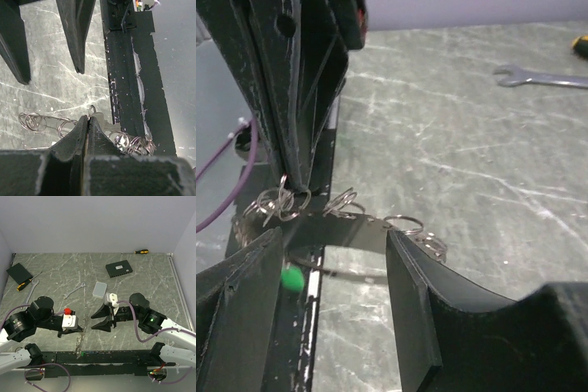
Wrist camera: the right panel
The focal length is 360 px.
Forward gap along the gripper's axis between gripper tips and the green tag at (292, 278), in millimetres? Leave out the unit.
104
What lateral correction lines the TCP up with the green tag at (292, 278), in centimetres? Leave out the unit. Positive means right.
-5.8
